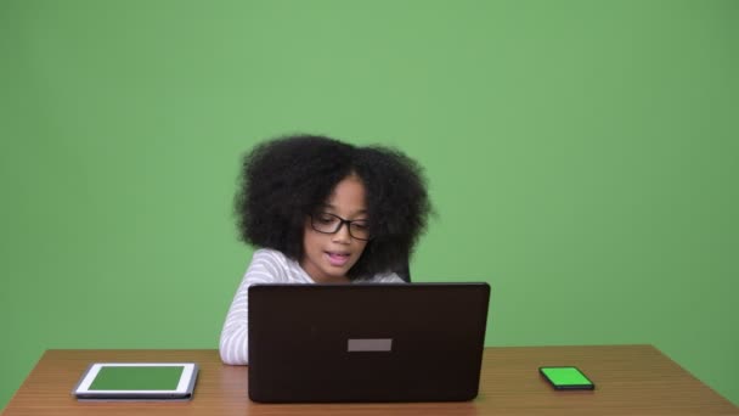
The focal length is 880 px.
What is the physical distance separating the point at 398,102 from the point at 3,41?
5.02 feet

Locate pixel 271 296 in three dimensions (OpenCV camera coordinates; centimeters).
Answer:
(-18, 16, 164)

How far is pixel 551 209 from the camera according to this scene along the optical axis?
3.64 meters

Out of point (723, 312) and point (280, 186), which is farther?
point (723, 312)

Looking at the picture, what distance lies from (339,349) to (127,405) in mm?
442

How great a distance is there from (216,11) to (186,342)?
4.35 ft

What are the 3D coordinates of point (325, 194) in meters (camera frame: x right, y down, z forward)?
(-0.12, -0.04, 2.30)

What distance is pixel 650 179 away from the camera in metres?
3.71

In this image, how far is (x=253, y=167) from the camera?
248 cm

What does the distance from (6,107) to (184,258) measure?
0.88m

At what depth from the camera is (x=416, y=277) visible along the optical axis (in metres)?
3.60

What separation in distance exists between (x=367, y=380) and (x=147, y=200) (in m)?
1.94

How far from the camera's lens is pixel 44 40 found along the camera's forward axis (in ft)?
11.0

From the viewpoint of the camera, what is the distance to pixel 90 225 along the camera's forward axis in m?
3.43

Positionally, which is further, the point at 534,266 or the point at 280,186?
the point at 534,266

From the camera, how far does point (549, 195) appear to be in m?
3.64

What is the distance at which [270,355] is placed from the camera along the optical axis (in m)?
1.70

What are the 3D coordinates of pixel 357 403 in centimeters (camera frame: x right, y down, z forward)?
(-2, 39, 176)

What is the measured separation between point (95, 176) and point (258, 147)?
3.68ft

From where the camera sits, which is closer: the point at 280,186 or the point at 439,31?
the point at 280,186

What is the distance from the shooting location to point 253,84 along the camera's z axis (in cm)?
346
